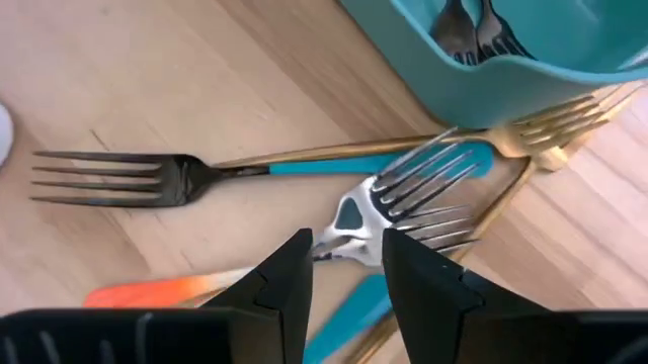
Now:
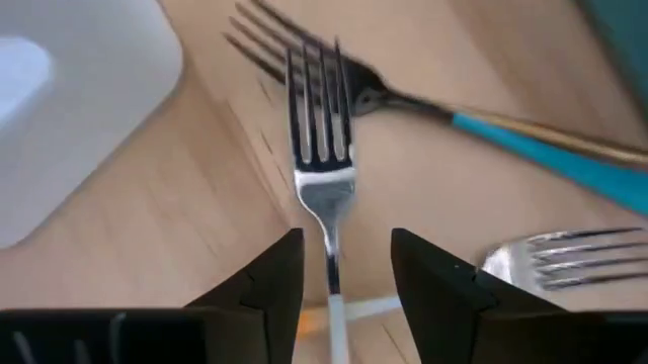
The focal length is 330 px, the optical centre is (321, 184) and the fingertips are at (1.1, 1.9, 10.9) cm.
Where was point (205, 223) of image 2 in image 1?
[62, 270]
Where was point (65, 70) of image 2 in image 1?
out of view
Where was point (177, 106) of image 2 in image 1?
[13, 168]
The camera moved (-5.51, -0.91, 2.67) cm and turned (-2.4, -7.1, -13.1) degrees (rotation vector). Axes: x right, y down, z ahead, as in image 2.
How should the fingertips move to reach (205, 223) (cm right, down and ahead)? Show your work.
Same point in image 1: (62, 270)
Lens distortion: small
Corrected for the turn = (62, 270) rotated by (2.4, 7.1, 13.1) degrees = (114, 198)
Disparity in x = 114 − 205 = -91 px
Pixels from centre = 114 − 321 = -207 px
Depth = (focal length × move right − pixels from centre × move ahead) ÷ disparity = (330 × (-5.51) − (-207) × 2.67) ÷ (-91) = (-1818.3 − (-552.69)) ÷ (-91) = -1265.61 ÷ (-91) = 13.9 cm
Right of the camera = (x − centre x) × depth ÷ focal length = (205 − 321) × 13.9 ÷ 330 = -4.9 cm
Down from the camera = (y − centre y) × depth ÷ focal length = (223 − 184) × 13.9 ÷ 330 = 1.6 cm
From the fingertips = (right, down, depth) − fingertips = (-4.9, 1.6, 13.9) − (1.1, 1.9, 10.9) = (-6.0, -0.3, 3.0) cm
Between the fingers? no
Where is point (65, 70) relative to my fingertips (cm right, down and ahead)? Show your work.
Same point in image 1: out of view, so can't triangulate
Depth ≈ 14.2 cm
Right of the camera ≈ -11.2 cm
Down from the camera ≈ -5.0 cm
From the fingertips = (right, down, depth) − fingertips = (-11.2, -5.0, 14.2) − (1.1, 1.9, 10.9) = (-12.3, -6.9, 3.3) cm
Between the fingers? no
